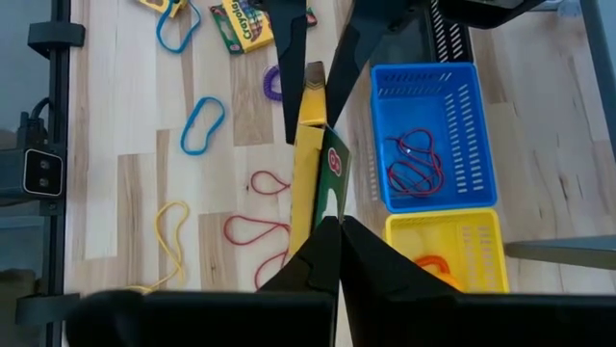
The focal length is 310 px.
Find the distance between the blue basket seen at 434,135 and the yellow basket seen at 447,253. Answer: 137 mm
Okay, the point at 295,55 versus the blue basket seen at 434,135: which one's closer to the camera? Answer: The point at 295,55
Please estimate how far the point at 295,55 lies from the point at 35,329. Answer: 391 mm
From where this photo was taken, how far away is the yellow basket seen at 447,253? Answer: 351 mm
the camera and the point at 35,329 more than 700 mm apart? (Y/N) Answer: N
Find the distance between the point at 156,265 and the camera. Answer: 334 mm
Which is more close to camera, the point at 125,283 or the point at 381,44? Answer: The point at 125,283
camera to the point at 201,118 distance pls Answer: 363 mm
